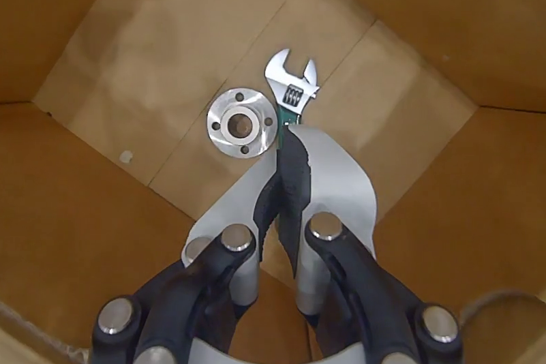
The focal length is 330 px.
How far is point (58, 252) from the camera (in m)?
0.17
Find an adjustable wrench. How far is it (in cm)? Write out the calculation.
Location: (293, 80)
Edge pixels: (275, 98), (318, 89)
Apparent span = √((318 - 275)² + (98 - 89)²) = 44 px
Physical span ≈ 3.4 cm
Depth = focal length · physical span / apparent span = 330 · 3.4 / 44 = 25.5 cm
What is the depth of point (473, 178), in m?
0.21
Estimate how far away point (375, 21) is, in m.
0.25
